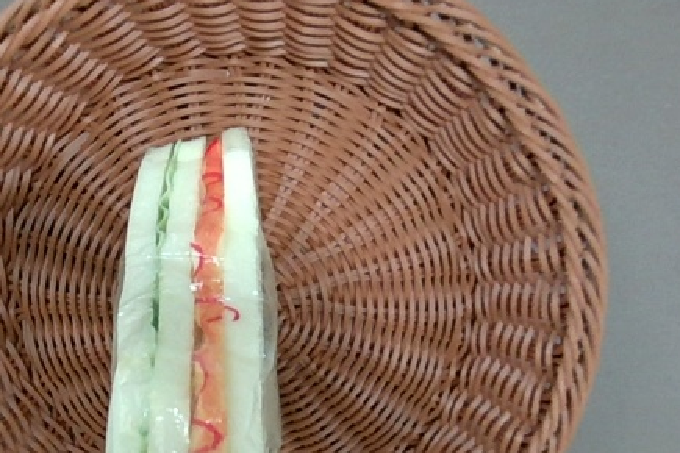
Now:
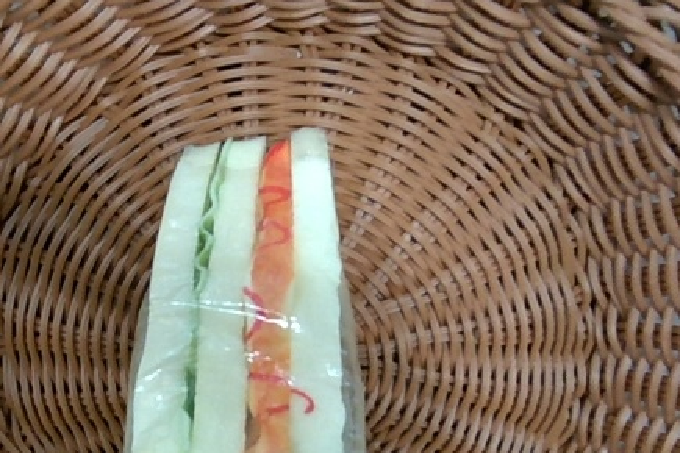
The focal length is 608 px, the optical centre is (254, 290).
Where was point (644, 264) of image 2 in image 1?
[497, 210]
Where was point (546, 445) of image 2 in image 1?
[447, 360]
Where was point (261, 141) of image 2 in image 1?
[203, 140]
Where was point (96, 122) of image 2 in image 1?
[80, 135]
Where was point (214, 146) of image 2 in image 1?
[168, 146]
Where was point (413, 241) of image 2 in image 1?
[324, 206]
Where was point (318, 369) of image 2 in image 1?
[242, 291]
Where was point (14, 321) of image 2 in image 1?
[30, 292]
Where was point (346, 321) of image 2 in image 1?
[262, 259]
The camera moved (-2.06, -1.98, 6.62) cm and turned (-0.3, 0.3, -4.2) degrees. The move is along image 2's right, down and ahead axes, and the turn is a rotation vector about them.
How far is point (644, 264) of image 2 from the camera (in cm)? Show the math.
Same point in image 1: (497, 210)
Lens distortion: small
Without the rotation = (497, 210) rotated by (0.3, -0.3, 4.2) degrees = (499, 225)
Shift in x = 499 - 644 = -145 px
Pixels from centre = 499 - 254 = 245 px
Depth = (focal length * move right - pixels from centre * move ahead) / shift = (608 * (-2.06) - 245 * 6.62) / (-145) = (-1252.48 - 1621.9) / (-145) = -2874.38 / (-145) = 19.8 cm
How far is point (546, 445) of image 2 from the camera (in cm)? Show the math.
Same point in image 1: (447, 360)
Lens distortion: small
Without the rotation = (447, 360) rotated by (0.3, -0.3, 4.2) degrees = (438, 370)
Shift in x = 438 - 546 = -108 px
Pixels from centre = 438 - 254 = 184 px
Depth = (focal length * move right - pixels from centre * move ahead) / shift = (608 * (-2.06) - 184 * 6.62) / (-108) = (-1252.48 - 1218.08) / (-108) = -2470.56 / (-108) = 22.9 cm
